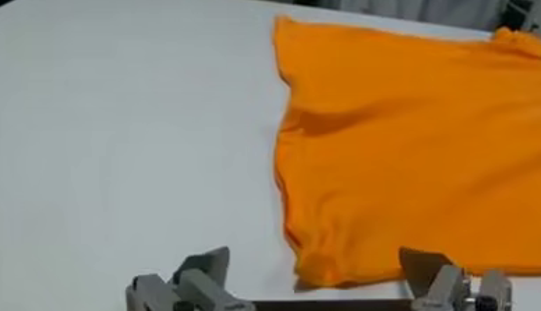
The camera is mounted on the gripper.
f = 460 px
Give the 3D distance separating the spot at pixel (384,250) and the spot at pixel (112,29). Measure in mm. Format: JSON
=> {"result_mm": 390}
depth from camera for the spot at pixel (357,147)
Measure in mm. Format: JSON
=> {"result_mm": 340}
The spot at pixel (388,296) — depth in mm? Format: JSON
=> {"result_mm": 226}
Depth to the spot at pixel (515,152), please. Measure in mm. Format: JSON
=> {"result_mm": 363}
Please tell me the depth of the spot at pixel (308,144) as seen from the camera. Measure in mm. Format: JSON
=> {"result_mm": 332}
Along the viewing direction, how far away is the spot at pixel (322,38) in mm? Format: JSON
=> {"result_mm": 542}
